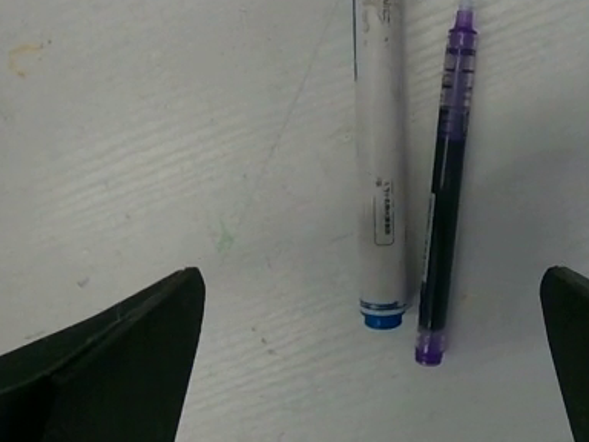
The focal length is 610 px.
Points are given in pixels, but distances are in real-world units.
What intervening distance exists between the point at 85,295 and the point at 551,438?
0.586ft

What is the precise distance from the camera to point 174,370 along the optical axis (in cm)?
13.4

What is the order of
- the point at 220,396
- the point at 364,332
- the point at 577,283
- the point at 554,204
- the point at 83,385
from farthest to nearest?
1. the point at 220,396
2. the point at 364,332
3. the point at 554,204
4. the point at 577,283
5. the point at 83,385

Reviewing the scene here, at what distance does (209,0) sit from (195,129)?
0.04 meters

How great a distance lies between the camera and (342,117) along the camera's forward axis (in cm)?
19.9

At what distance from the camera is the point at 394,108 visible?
0.19 metres

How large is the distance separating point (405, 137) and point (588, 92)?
0.193ft

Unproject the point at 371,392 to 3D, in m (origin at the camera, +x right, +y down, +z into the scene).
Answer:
(0.028, 0.060, 0.216)

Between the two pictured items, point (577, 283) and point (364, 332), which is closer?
point (577, 283)

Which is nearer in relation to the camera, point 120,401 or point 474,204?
point 120,401

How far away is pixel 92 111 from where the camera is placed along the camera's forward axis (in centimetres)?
22.9

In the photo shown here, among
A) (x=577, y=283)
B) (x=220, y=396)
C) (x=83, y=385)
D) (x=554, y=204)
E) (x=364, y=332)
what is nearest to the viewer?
(x=83, y=385)

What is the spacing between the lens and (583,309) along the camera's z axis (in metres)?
0.12

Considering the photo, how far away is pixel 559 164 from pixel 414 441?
0.357ft

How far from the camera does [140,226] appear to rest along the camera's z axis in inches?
9.14

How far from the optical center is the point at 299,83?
20.3 cm

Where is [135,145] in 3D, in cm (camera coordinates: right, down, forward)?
(-5.7, -2.8, 22.7)

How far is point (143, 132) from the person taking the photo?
0.23m

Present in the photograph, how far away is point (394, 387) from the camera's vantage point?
0.21 metres

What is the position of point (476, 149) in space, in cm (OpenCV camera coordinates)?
(5.8, -2.3, 18.8)

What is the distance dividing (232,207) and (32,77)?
0.09 metres

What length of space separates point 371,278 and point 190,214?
0.07 meters

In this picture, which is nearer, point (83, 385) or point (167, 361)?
point (83, 385)
